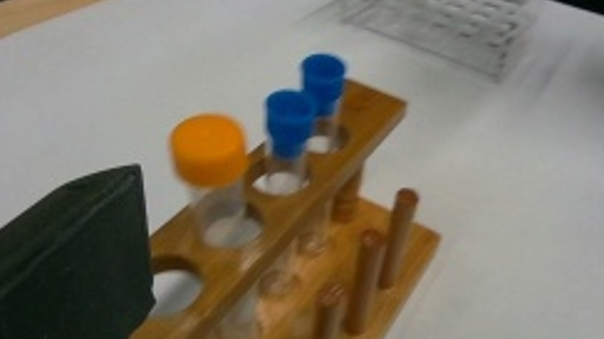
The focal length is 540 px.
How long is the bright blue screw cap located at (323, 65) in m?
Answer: 0.021
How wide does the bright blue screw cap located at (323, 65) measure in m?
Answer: 0.014
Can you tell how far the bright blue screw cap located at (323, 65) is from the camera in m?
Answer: 0.193
